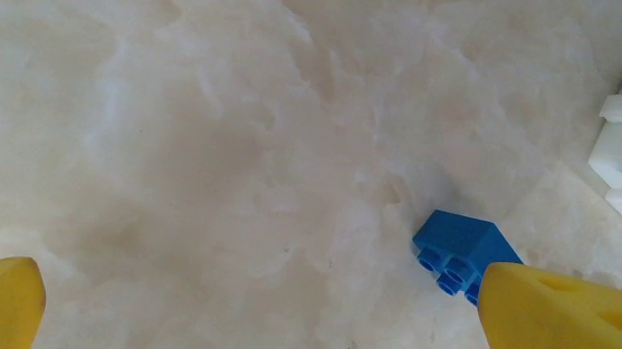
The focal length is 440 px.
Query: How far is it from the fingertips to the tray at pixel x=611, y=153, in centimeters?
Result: 23.2 cm
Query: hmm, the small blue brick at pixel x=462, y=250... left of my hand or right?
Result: Right
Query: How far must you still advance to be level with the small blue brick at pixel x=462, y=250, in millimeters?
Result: 64 mm
